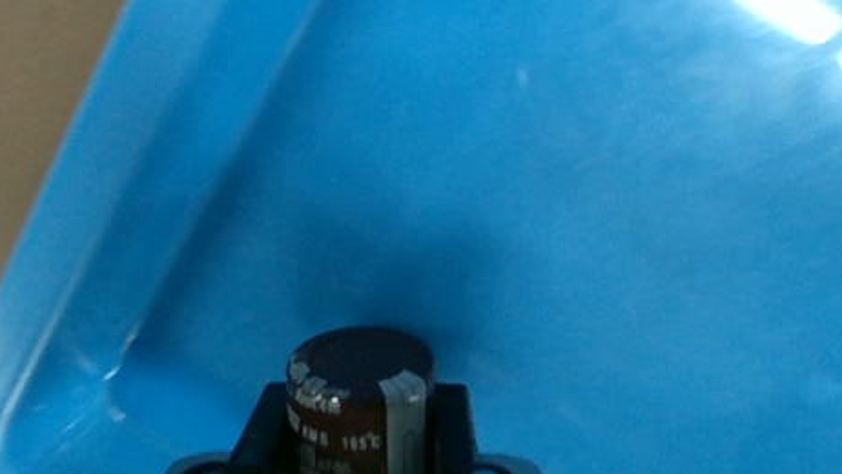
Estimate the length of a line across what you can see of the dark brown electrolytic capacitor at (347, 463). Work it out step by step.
True size: about 2.5 cm
Endpoints: (296, 463), (425, 463)
Size in pixels = 425 - 296 = 129 px
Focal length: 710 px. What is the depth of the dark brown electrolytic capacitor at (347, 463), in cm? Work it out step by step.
Depth = focal length * true size / size in pixels = 710 * 2.5 / 129 = 13.8 cm
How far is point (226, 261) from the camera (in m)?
0.158
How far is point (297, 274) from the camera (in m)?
0.159
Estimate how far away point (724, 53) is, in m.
0.136
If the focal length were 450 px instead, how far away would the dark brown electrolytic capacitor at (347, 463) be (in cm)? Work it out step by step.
Depth = focal length * true size / size in pixels = 450 * 2.5 / 129 = 8.7 cm
